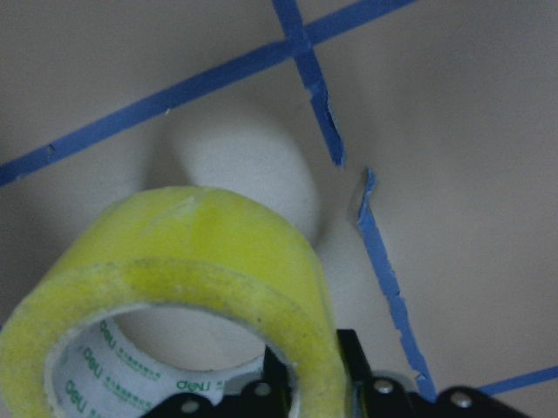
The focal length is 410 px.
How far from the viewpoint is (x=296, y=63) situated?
19.3 centimetres

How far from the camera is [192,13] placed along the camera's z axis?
18.8cm

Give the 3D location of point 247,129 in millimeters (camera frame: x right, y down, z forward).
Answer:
(-17, -40, 206)

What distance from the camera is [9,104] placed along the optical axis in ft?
0.69

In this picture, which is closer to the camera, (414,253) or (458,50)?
(458,50)

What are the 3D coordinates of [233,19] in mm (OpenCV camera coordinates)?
(-22, -88, 188)

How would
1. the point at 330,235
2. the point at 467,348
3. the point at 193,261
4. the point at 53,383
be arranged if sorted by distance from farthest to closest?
the point at 467,348
the point at 330,235
the point at 53,383
the point at 193,261

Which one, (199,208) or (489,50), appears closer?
(199,208)

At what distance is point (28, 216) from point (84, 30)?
4.35 inches

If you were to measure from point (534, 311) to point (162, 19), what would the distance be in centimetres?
25.5

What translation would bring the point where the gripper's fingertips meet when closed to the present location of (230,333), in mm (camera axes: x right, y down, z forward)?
(-43, 20, 93)

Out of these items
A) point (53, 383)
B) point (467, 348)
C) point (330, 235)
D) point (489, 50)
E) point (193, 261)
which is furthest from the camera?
point (467, 348)

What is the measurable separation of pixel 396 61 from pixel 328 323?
12.5 centimetres

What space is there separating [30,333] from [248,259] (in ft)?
0.23

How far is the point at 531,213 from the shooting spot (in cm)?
21.3

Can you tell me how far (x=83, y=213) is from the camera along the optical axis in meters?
0.23

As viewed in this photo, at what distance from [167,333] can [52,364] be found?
5.09 inches

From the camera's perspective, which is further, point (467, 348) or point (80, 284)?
point (467, 348)

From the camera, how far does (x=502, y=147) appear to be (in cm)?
20.2

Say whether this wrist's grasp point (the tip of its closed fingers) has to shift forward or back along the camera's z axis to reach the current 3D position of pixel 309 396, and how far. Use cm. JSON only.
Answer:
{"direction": "back", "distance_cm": 3.3}

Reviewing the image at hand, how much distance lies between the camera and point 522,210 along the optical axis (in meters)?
0.21

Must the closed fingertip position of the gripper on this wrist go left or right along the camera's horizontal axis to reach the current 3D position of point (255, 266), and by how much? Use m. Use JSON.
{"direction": "left", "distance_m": 0.019}

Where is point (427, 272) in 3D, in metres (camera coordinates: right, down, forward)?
(0.083, 0.036, 0.230)

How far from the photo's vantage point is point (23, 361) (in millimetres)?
127

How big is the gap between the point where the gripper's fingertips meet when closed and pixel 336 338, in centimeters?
2.4

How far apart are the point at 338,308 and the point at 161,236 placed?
15.0cm

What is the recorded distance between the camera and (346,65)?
192 millimetres
